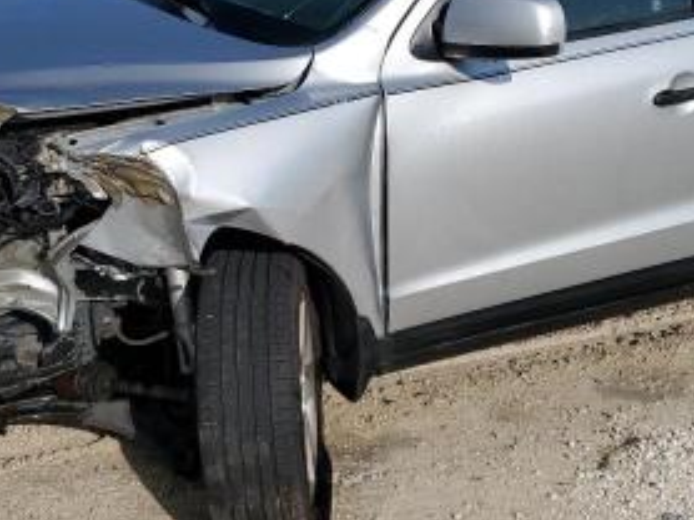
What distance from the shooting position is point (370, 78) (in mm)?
3341

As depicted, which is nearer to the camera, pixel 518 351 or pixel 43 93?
pixel 43 93

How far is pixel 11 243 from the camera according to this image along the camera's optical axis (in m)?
3.12

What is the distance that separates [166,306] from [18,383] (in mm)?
397

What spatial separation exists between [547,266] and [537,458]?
2.06ft

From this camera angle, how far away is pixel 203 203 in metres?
3.12

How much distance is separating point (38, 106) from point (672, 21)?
1844 mm

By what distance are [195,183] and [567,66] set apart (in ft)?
3.73

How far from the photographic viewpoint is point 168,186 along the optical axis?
307 centimetres

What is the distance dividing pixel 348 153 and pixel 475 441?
3.98 ft

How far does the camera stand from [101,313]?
3.26 m

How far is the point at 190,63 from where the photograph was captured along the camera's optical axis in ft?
10.8

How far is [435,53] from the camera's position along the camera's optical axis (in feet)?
11.2

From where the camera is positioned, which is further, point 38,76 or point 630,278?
point 630,278

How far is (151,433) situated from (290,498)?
427 mm

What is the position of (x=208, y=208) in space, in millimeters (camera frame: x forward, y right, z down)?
(3123, -325, -121)

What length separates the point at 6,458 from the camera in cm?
397

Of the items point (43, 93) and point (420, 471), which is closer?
point (43, 93)

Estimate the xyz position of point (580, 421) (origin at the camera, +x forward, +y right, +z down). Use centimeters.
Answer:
(423, 74, 51)

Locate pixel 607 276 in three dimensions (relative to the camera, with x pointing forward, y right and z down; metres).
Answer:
(3.91, 0.77, 0.05)

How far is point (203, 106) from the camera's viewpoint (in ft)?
10.6

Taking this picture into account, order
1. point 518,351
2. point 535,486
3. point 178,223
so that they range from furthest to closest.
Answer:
point 518,351
point 535,486
point 178,223

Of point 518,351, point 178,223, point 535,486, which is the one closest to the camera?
point 178,223
